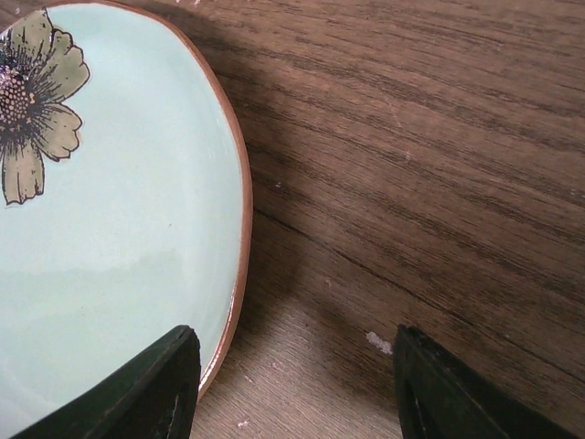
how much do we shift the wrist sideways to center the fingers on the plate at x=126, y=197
Left 7.2 centimetres.

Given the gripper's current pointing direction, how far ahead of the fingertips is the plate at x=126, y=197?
About 6.8 centimetres.

